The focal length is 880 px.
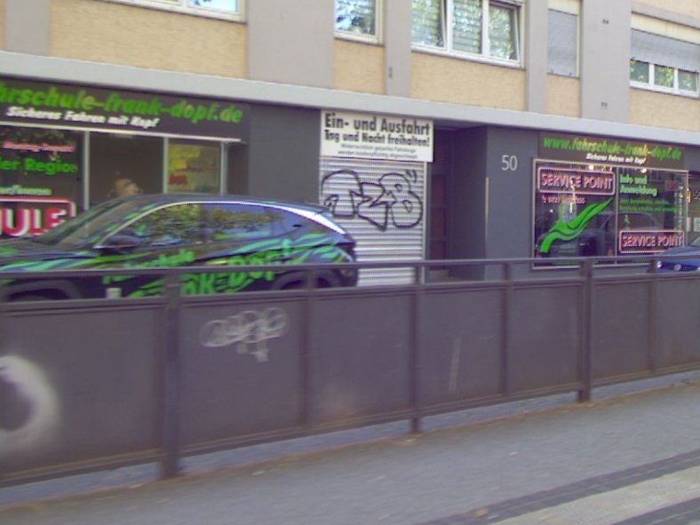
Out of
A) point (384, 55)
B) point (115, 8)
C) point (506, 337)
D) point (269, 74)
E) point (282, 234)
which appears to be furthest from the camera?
point (384, 55)

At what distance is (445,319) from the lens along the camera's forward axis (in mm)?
5140

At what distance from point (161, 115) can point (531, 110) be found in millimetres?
7460

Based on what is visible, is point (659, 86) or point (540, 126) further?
point (659, 86)

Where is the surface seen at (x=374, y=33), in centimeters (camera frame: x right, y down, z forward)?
(45, -390, 1552)

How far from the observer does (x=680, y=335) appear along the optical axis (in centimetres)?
639

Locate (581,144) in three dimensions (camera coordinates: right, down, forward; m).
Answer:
(4.99, -2.45, 18.45)

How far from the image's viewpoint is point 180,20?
13.6 meters

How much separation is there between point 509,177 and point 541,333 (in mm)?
12197

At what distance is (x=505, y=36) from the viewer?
57.3 feet

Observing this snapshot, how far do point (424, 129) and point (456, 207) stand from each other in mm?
2311

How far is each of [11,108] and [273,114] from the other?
389cm

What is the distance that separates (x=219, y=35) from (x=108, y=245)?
621 cm

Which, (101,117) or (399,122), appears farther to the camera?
(399,122)

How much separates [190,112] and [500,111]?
6175mm

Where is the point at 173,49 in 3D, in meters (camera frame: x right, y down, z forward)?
(-2.59, -3.07, 13.55)

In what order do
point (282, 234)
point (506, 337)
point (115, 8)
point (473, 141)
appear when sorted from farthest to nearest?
point (473, 141) → point (115, 8) → point (282, 234) → point (506, 337)

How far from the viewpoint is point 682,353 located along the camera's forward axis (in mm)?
6346

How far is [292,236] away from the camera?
9595 millimetres

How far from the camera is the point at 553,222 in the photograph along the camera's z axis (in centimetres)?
1814

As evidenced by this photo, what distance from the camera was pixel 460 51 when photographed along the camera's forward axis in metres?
16.6

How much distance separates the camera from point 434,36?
54.2 feet

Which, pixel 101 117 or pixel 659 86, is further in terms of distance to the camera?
pixel 659 86
